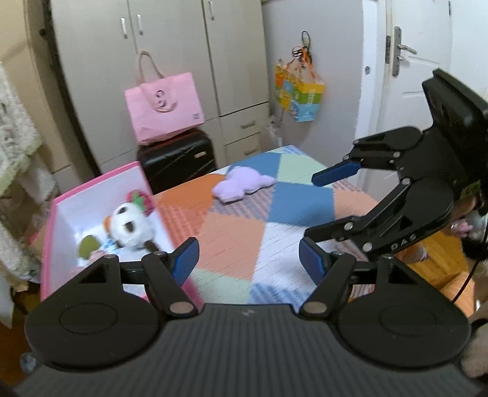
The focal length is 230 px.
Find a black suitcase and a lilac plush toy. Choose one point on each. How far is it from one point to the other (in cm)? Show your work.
Black suitcase: pixel (170, 163), depth ~ 94.5 cm
Lilac plush toy: pixel (241, 181), depth ~ 46.0 cm
Offset across the image ~ 33.3 cm
Depth offset = 94.5 - 46.0 = 48.5 cm
Straight-line distance = sqrt(offset across the image**2 + depth offset**2) = sqrt(33.3**2 + 48.5**2) = 58.8 cm
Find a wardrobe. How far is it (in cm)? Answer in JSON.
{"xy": [214, 40], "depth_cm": 95.9}
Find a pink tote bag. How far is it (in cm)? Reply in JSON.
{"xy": [165, 108], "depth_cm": 90.9}
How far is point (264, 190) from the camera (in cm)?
47.9
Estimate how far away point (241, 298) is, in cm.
30.0
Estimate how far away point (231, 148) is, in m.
1.374
